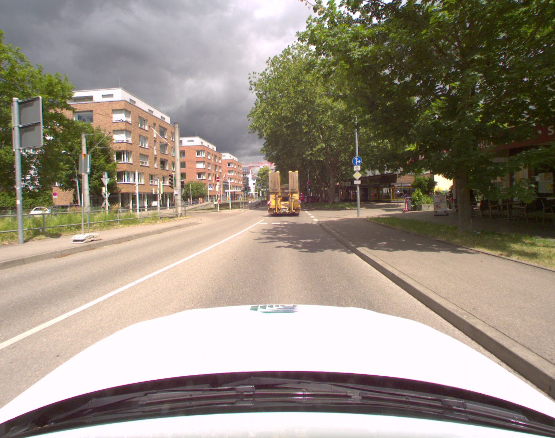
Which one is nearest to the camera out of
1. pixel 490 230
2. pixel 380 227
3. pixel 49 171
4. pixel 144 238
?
pixel 490 230

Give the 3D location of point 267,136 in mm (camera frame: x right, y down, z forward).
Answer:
(-1180, -9178, 32110)

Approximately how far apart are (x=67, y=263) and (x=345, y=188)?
165ft

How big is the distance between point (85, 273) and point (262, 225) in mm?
10493

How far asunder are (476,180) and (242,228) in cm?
977

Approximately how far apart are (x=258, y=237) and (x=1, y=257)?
289 inches

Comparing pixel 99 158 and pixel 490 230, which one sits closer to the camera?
pixel 490 230

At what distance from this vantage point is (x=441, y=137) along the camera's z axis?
799 cm

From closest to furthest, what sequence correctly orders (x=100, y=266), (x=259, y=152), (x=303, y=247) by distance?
(x=100, y=266) < (x=303, y=247) < (x=259, y=152)

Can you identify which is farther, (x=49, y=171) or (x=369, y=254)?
(x=49, y=171)

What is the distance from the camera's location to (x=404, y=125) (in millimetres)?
7885

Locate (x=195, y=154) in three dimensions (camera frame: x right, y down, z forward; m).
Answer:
(-20.48, -15.99, 70.51)

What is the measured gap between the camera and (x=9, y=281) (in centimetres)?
550

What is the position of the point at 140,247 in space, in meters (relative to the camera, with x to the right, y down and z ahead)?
(-4.32, 0.86, 9.13)

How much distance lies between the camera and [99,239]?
9.57 m

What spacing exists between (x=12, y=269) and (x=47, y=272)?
95 cm

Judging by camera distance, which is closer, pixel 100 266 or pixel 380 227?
pixel 100 266

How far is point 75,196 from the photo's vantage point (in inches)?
1557

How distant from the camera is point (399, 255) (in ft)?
21.7

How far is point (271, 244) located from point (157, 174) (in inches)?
1688

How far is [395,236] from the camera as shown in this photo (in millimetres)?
9633

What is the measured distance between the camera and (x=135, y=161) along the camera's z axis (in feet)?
132

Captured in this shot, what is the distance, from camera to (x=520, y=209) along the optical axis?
545 inches
